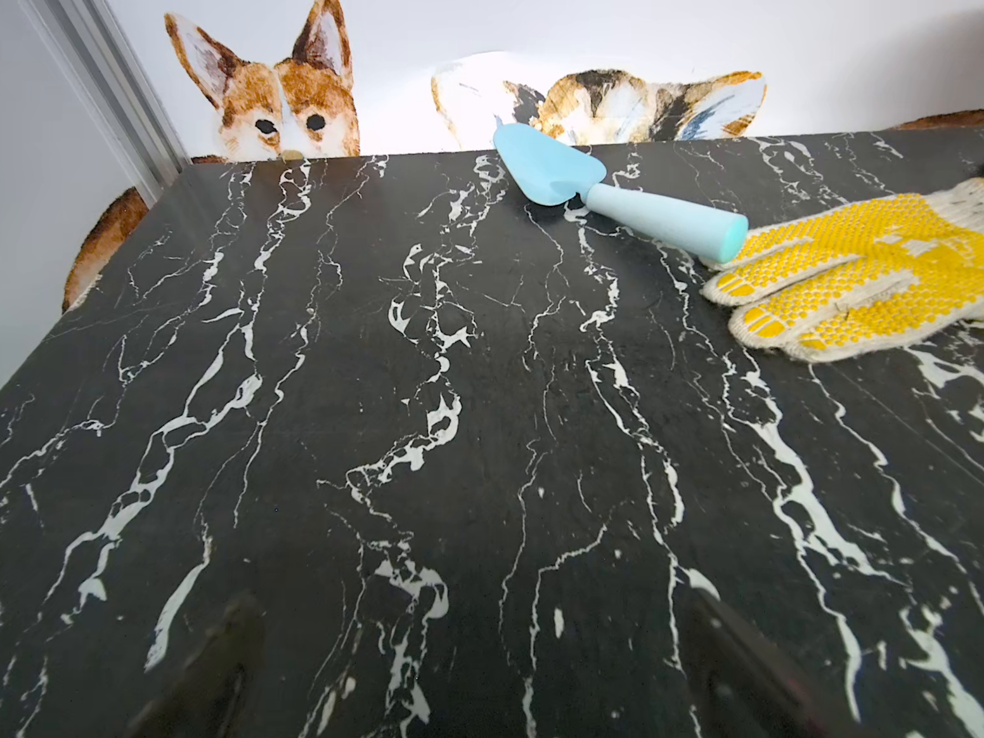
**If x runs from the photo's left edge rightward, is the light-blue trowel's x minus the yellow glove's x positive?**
no

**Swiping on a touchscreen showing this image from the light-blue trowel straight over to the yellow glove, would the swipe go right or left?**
right

